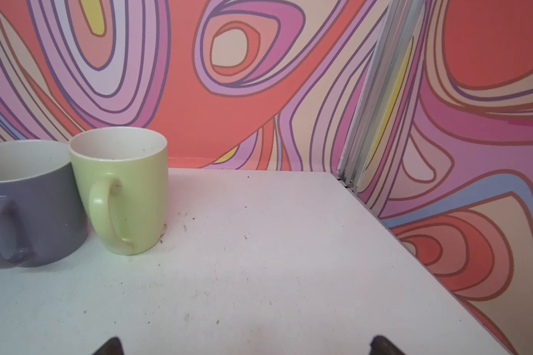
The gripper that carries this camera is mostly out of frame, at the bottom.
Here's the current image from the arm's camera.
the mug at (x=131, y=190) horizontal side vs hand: left
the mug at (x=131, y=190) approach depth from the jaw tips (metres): 0.14
